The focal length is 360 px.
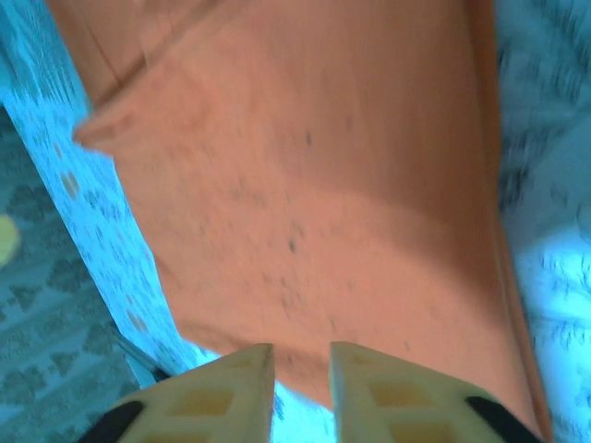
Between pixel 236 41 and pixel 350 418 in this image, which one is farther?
pixel 236 41

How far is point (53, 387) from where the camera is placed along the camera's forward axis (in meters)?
0.636

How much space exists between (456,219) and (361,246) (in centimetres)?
3.6

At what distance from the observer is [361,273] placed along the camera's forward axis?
0.446ft

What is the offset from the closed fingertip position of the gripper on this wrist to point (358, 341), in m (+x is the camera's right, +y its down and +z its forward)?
(0.025, 0.016, 0.062)

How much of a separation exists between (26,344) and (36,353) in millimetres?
23

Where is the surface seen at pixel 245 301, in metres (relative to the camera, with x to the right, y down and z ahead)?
(-0.032, 0.049, 0.220)

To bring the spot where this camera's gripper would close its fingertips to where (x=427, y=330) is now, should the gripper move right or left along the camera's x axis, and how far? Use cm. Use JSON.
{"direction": "right", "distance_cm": 4.3}

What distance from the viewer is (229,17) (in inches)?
4.81

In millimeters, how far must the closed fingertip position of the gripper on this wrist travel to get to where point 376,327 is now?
57

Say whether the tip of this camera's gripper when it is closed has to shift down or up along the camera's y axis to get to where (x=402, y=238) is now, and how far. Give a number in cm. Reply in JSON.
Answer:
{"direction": "up", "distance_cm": 3.0}

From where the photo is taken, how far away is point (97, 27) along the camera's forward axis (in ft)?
0.685

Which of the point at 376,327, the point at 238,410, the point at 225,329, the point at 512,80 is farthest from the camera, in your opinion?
the point at 225,329

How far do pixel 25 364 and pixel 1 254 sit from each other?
548 mm

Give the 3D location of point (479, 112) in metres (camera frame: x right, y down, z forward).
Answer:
(0.047, -0.028, 0.092)

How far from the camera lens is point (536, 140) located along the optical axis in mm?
89

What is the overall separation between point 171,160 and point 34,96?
29.4 cm

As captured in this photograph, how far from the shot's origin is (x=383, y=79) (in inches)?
4.00

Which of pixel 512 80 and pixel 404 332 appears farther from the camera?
pixel 404 332

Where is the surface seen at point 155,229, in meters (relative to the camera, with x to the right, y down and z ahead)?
(-0.105, 0.006, 0.264)

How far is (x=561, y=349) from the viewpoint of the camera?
0.106 m

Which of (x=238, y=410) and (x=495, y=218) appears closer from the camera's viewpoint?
(x=238, y=410)

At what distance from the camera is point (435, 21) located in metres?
0.088

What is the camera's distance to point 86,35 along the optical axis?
0.222 metres

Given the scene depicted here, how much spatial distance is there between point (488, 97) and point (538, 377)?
0.090m

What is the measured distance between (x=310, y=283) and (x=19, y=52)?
39.4 centimetres

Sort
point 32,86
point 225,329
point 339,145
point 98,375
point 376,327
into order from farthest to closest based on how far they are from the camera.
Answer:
1. point 98,375
2. point 32,86
3. point 225,329
4. point 376,327
5. point 339,145
